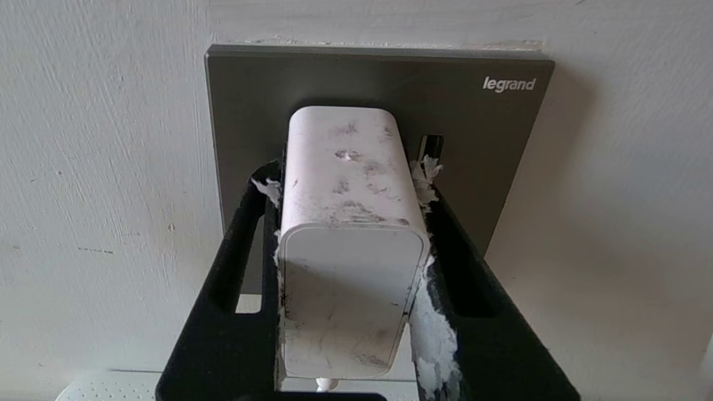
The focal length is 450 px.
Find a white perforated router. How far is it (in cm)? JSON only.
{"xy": [353, 253], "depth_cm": 8.8}
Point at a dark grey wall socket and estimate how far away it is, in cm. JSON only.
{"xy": [461, 95], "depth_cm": 11.5}
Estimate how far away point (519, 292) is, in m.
0.16
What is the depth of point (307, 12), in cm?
11.2
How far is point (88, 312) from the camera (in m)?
0.18
